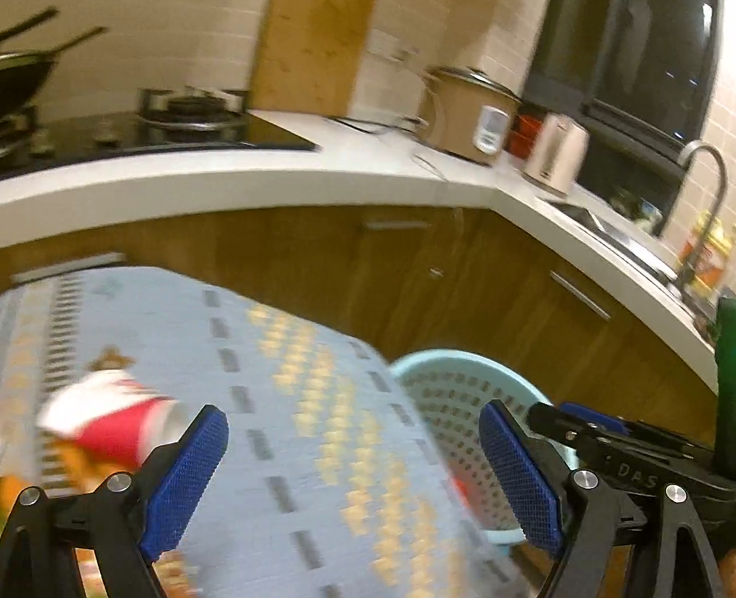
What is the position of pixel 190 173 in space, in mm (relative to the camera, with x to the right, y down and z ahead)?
(-188, -137, 333)

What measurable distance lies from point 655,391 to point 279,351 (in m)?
0.639

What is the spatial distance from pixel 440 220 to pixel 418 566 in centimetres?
58.8

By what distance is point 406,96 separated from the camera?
43.06 inches

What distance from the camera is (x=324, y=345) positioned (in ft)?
1.074

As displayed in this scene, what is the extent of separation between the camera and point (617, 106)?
0.875m

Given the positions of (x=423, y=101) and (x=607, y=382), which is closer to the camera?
(x=607, y=382)

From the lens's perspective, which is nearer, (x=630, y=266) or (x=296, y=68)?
(x=630, y=266)

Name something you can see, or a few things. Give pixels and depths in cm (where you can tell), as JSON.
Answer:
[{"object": "sink faucet", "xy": [721, 184]}, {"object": "kettle", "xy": [555, 153], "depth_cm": 86.9}, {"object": "rice cooker", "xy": [471, 116], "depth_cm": 79.0}, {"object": "white counter", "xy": [216, 179], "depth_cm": 35.6}, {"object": "patterned tablecloth", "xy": [309, 440], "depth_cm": 23.9}, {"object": "cutting board", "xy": [312, 40], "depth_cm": 78.4}]

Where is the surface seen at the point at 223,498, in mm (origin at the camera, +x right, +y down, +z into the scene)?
(-91, 125, 186)

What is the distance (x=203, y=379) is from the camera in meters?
0.254

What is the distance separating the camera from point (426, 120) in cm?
86.1

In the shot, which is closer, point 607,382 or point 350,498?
point 350,498

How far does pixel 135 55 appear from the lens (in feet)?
1.844

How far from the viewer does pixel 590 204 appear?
0.966m

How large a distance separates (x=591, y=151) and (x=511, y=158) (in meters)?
0.312

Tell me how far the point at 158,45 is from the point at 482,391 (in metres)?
1.006

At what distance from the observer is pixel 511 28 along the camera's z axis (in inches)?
35.49
